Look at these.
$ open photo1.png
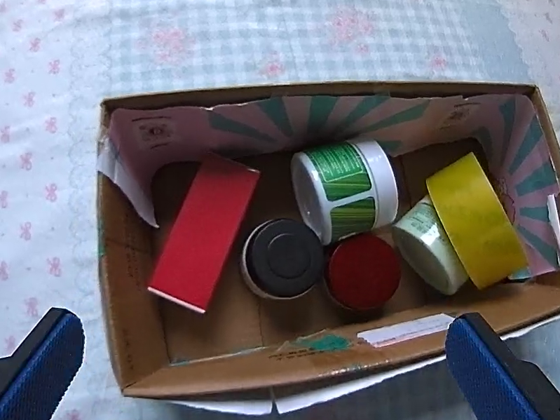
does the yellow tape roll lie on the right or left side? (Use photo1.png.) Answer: Right
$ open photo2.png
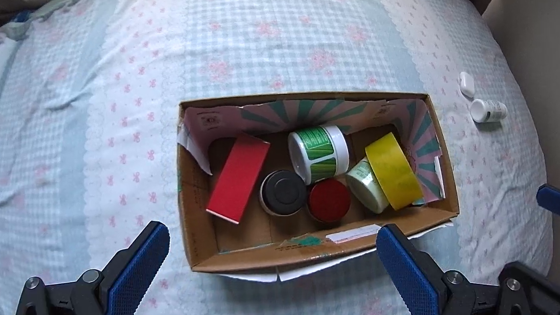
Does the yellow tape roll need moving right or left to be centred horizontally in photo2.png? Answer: Left
